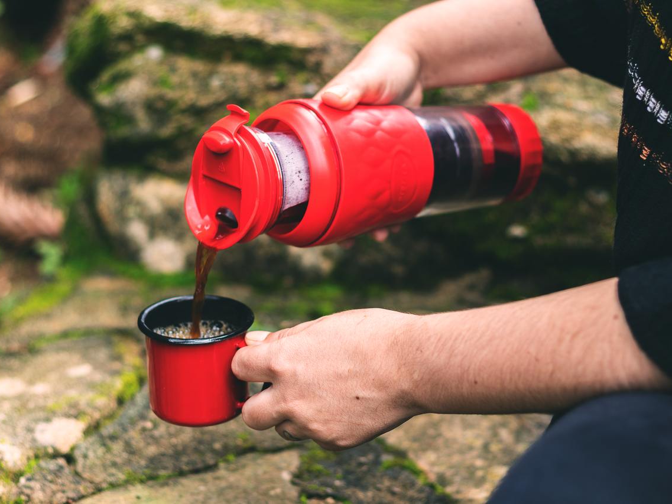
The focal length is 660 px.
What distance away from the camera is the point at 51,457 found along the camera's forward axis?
1.36 m

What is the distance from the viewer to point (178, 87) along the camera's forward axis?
2165 mm

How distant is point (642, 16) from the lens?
95 centimetres

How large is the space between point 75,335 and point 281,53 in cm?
107

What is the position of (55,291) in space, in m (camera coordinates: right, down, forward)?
(-0.93, 0.13, 2.19)

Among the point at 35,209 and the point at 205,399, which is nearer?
the point at 205,399

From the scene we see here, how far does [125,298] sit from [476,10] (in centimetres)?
135

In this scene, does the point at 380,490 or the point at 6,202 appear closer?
the point at 380,490

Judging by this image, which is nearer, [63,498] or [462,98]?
[63,498]

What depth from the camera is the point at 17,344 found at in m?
1.85

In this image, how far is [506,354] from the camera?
853 millimetres

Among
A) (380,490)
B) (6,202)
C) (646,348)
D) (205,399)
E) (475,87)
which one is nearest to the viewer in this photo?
(646,348)

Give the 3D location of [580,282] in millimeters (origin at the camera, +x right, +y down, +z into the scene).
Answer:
(762, 94, 2087)

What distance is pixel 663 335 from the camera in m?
0.75

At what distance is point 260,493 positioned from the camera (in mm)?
1334

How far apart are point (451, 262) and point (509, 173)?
806 millimetres

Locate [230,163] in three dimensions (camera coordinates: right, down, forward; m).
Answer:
(-0.17, -0.14, 1.04)

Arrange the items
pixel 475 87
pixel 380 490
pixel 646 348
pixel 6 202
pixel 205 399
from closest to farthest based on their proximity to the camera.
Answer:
pixel 646 348, pixel 205 399, pixel 380 490, pixel 475 87, pixel 6 202

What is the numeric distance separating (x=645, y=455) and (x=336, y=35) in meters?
1.74

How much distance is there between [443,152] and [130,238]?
136cm

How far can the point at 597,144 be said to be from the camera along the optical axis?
75.5 inches

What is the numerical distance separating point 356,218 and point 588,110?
1125mm

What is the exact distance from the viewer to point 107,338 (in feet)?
6.09
